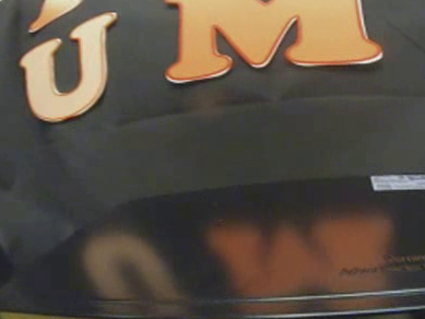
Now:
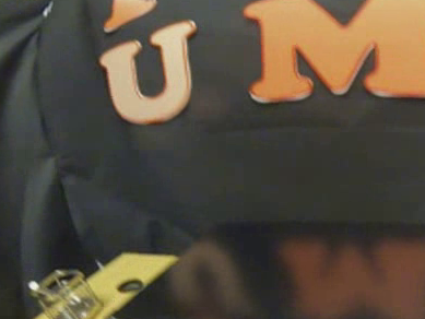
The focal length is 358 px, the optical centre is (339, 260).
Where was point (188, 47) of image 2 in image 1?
[106, 37]
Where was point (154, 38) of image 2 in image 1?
[74, 33]
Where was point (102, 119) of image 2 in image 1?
[19, 122]
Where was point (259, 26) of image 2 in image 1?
[179, 10]
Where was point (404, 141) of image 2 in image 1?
[332, 113]
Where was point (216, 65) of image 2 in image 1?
[133, 51]
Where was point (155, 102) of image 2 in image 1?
[70, 96]
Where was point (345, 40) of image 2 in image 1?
[267, 16]
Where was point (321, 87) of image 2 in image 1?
[241, 63]
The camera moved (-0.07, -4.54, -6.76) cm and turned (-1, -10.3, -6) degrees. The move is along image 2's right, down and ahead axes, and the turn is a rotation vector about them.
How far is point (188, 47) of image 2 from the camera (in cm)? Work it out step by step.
In image 1: (106, 37)
Lens distortion: too large to triangulate
Depth by eye ≈ 59.9 cm
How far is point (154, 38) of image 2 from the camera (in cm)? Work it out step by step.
In image 1: (74, 33)
Lens distortion: too large to triangulate
Depth by eye ≈ 59.3 cm
